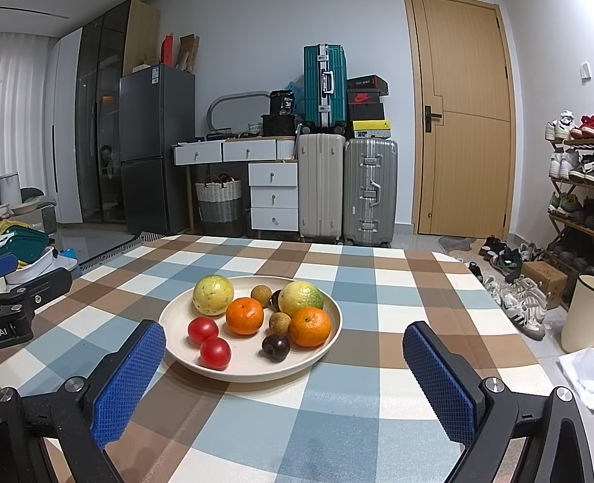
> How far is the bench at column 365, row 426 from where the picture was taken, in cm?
Roughly 18.6 cm
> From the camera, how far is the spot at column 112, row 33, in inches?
Roughly 73.2 in
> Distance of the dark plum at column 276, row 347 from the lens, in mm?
Roughly 256 mm
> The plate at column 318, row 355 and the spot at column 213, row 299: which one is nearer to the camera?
The plate at column 318, row 355
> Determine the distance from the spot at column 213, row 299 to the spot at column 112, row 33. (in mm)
Roughly 3139 mm
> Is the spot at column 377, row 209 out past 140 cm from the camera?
Yes
